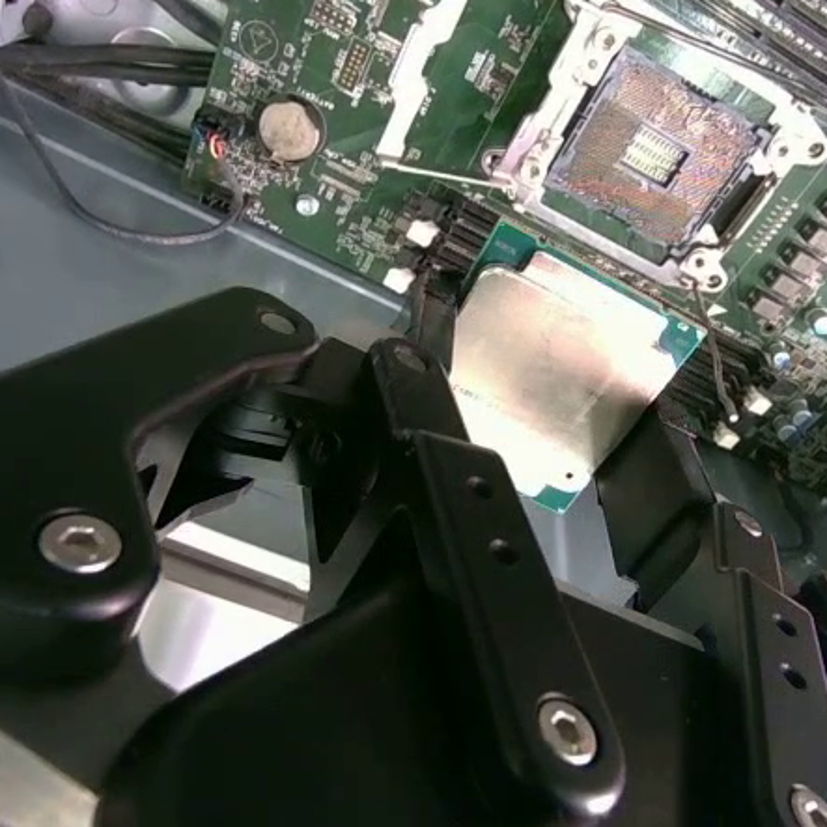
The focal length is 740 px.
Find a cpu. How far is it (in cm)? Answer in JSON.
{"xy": [549, 364], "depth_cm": 15.0}
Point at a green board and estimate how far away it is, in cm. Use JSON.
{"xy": [344, 38], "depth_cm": 23.4}
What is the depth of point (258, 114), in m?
0.249
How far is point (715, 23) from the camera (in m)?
0.225
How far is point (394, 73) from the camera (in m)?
0.239
